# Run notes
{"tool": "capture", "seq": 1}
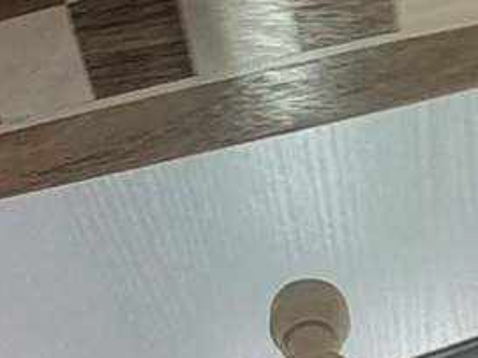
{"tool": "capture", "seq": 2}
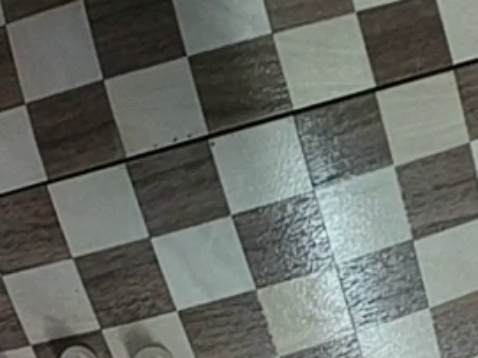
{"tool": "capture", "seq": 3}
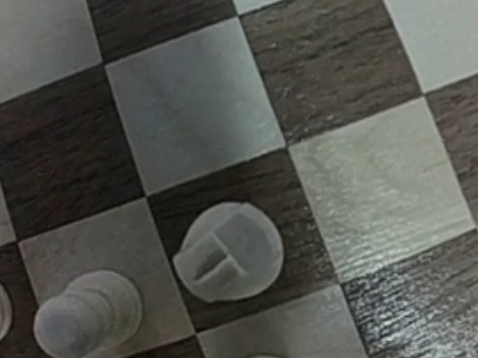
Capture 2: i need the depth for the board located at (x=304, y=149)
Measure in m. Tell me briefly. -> It's 0.211 metres away.
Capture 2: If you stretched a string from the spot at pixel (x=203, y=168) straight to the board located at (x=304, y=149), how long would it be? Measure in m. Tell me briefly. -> Just about 0.036 metres.
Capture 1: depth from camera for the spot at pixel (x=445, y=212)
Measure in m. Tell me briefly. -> It's 0.239 metres away.
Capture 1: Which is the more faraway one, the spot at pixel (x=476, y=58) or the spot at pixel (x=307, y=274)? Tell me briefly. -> The spot at pixel (x=307, y=274) is deeper.
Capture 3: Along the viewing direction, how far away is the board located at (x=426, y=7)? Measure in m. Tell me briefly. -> 0.121 metres, roughly.
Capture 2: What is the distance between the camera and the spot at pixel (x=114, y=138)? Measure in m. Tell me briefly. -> It's 0.209 metres away.
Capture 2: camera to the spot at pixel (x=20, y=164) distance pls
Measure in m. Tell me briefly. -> Somewhere near 0.211 metres.
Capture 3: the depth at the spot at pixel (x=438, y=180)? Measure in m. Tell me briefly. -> About 0.119 metres.
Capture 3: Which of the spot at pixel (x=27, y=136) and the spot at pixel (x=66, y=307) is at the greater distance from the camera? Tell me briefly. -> The spot at pixel (x=27, y=136) is further away.
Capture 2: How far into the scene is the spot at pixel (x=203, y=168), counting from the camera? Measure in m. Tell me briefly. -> 0.212 metres, roughly.
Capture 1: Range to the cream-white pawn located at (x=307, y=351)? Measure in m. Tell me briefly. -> 0.100 metres, roughly.
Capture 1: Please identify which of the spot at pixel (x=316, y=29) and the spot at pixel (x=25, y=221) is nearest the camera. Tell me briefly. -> Going with the spot at pixel (x=316, y=29).
